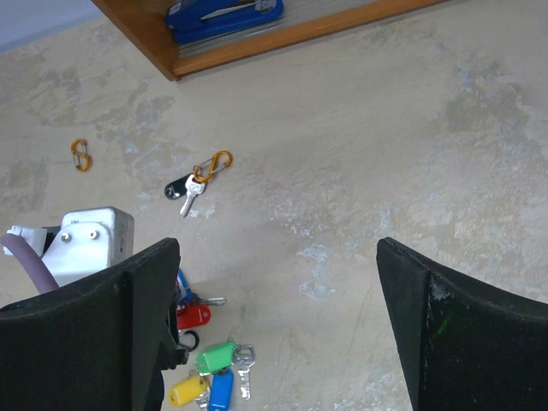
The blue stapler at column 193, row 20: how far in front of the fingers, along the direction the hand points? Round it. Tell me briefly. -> It's 15 inches.
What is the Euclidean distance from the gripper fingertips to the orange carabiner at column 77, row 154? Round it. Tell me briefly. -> The orange carabiner at column 77, row 154 is 17 inches away.
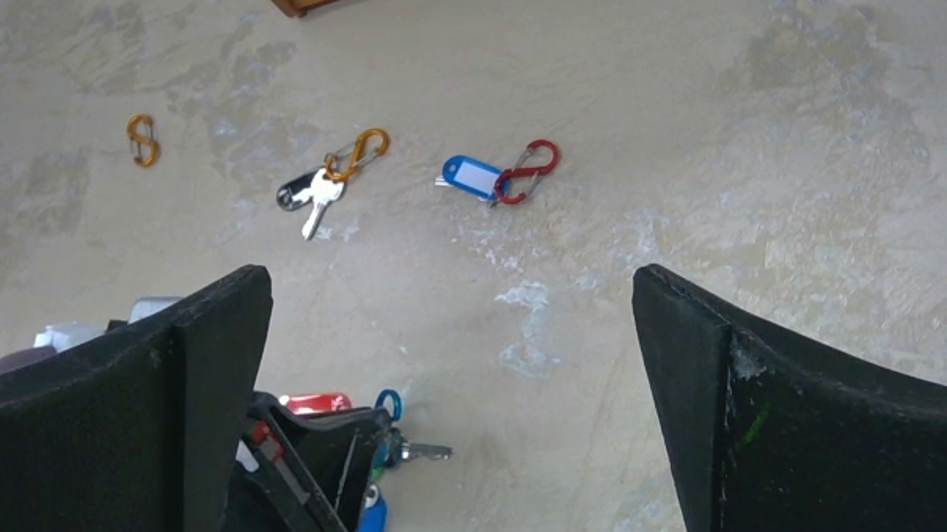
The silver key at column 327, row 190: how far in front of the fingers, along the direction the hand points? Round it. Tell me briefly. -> It's 8 inches.
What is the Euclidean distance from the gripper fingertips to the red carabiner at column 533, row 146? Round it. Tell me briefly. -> The red carabiner at column 533, row 146 is 11 inches away.
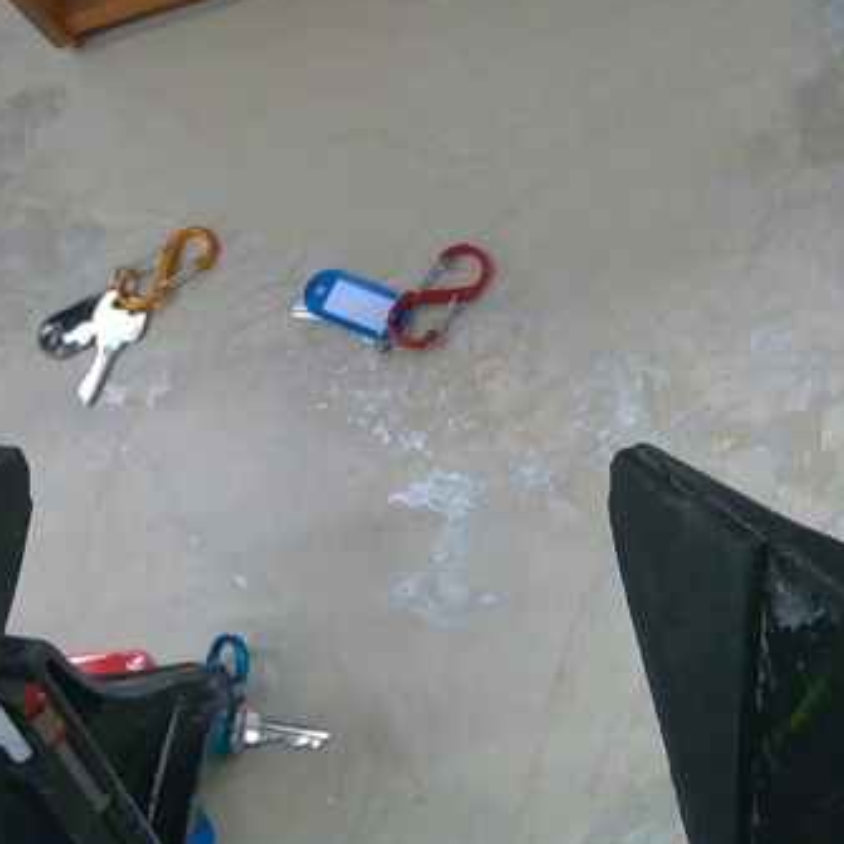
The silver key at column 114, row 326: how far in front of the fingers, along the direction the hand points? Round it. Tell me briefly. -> It's 8 inches.
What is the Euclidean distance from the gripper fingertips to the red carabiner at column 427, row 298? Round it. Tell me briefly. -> The red carabiner at column 427, row 298 is 10 inches away.
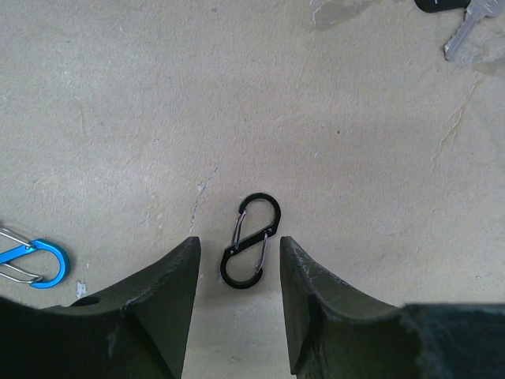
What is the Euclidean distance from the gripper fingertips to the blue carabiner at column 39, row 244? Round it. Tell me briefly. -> The blue carabiner at column 39, row 244 is 4 inches away.
